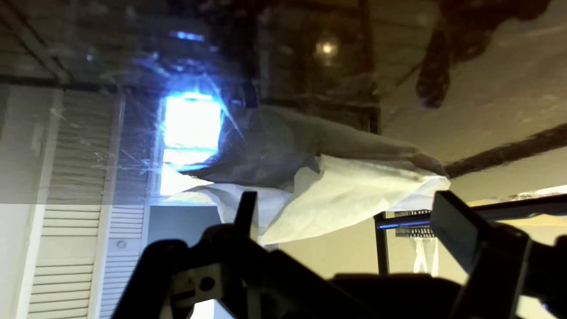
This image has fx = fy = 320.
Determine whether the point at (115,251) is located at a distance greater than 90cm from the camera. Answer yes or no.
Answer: Yes.
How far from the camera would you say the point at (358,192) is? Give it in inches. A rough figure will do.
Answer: 7in.
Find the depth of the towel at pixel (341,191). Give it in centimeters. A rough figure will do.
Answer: 18cm.
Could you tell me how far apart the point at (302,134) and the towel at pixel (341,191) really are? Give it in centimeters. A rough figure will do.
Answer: 6cm.
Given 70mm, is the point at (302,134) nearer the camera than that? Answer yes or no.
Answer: No.
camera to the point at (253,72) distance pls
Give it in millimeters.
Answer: 90mm.
